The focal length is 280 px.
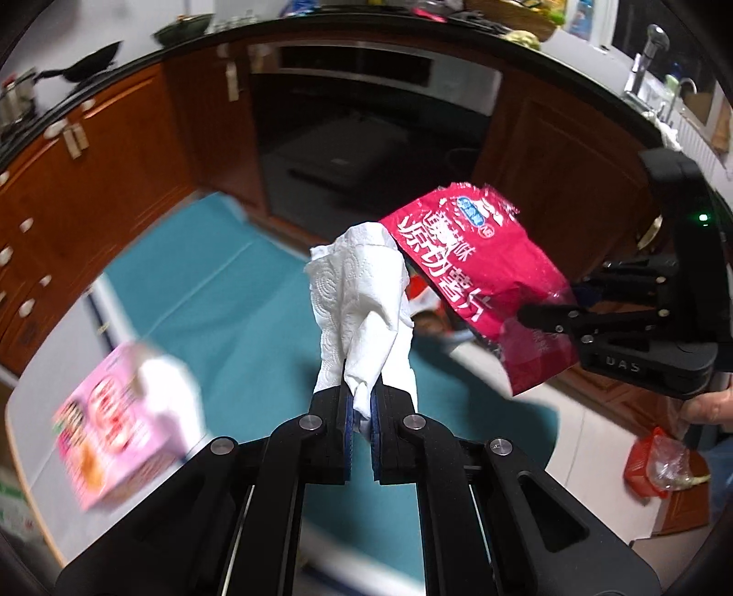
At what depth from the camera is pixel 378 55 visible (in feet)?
1.205

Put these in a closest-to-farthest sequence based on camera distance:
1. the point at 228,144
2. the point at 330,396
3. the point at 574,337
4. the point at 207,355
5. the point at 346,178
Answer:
the point at 330,396
the point at 574,337
the point at 207,355
the point at 346,178
the point at 228,144

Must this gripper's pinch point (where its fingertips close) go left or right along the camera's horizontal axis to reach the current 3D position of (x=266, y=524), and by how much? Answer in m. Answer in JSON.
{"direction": "left", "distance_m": 0.018}

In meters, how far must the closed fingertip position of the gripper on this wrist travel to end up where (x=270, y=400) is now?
0.147

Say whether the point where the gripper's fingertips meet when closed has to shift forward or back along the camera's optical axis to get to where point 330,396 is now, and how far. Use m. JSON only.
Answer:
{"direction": "back", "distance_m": 0.042}

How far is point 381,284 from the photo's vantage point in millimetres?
103

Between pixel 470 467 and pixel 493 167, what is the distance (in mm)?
501

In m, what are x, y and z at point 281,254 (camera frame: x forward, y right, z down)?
(0.341, -0.095, -0.054)

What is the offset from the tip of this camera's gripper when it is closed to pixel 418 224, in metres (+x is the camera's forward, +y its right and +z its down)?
(0.076, 0.046, -0.091)

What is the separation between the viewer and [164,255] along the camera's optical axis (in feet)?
1.090

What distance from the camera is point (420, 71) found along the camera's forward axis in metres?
0.359

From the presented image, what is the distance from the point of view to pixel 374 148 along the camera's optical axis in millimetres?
535

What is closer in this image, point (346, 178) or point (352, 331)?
point (352, 331)

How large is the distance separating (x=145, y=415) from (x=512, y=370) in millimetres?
294

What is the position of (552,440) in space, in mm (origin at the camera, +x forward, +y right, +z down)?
(234, 220, 161)

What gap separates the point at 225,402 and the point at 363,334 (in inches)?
7.95

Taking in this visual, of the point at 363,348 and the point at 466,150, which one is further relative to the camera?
the point at 466,150

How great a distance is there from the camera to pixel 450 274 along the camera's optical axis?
0.197m

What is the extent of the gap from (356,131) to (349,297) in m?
0.540

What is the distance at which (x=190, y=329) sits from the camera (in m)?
0.272

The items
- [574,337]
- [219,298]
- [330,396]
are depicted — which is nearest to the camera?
[330,396]

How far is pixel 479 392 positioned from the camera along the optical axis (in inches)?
9.99

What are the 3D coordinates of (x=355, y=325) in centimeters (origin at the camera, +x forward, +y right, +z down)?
(10.8, -0.1, 1.1)

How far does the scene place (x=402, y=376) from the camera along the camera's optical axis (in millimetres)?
108

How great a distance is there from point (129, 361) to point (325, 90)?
0.589 meters

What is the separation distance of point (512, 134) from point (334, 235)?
583 mm
